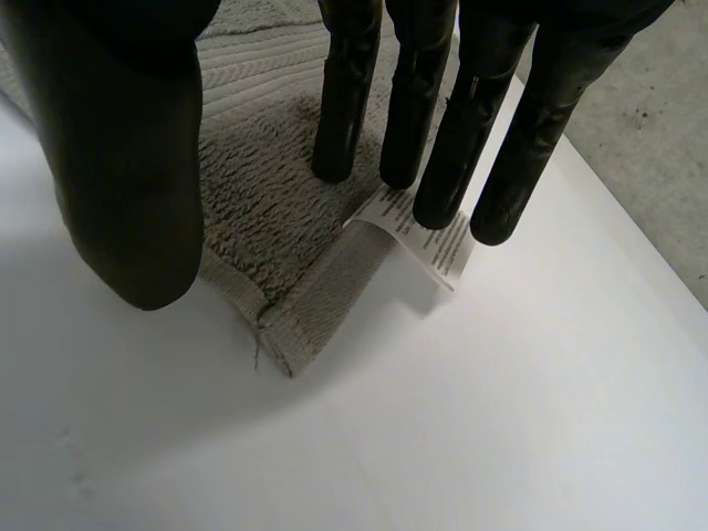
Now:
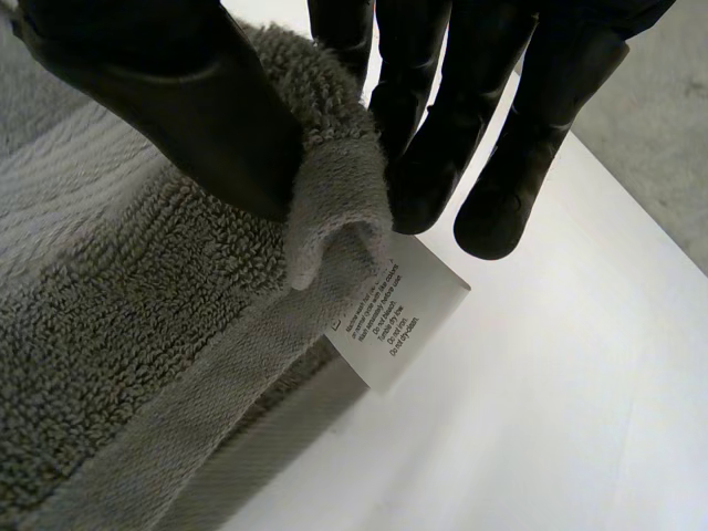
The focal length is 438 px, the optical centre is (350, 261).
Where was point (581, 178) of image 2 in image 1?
[687, 312]
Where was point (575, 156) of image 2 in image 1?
[676, 288]
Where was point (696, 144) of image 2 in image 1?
out of view
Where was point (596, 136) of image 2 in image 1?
[693, 272]
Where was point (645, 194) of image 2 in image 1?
out of view
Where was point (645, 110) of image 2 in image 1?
out of view
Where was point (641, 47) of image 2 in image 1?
out of view
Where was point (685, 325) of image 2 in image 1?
out of view
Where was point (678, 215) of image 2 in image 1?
out of view
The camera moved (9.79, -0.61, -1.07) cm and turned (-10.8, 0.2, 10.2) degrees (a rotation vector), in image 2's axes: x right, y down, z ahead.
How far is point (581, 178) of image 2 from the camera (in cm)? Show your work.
In image 1: (687, 312)
Lens distortion: small
With the camera's turn undone = (687, 312) rotated by (10.8, -0.2, -10.2) degrees = (684, 169)
Disparity in x = 684 - 581 = 103 px
Pixels from centre = 684 - 350 = 334 px
Depth = (focal length × move right - pixels from centre × move ahead) / disparity = (438 × 9.79 - 334 × (-1.07)) / 103 = (4288.02 - (-357.38)) / 103 = 4645.4 / 103 = 45.1 cm
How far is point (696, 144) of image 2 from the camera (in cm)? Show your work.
In image 1: out of view, so can't triangulate
Depth by eye ≈ 44.4 cm
